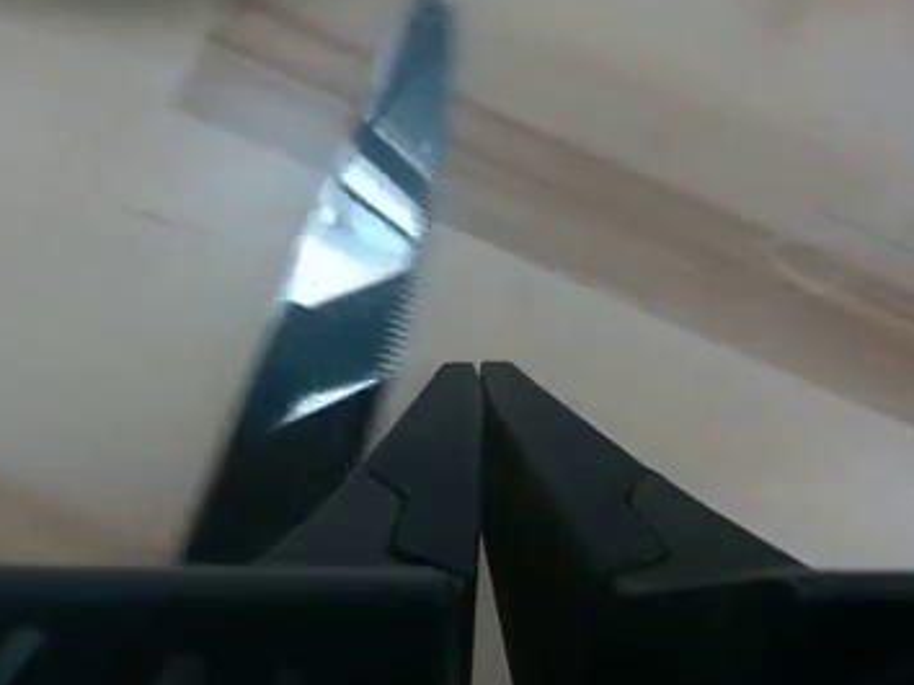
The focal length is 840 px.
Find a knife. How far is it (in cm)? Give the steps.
Location: (336, 308)
Edges: (289, 265), (406, 308)
Span in the image = √((406 − 289)² + (308 − 265)²) = 125 px
Actual span ≈ 1.6 cm
Depth = focal length × actual span ÷ span in the image = 840 × 1.6 ÷ 125 = 10.8 cm
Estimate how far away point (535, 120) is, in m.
0.120
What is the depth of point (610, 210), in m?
0.117
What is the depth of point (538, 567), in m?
0.074
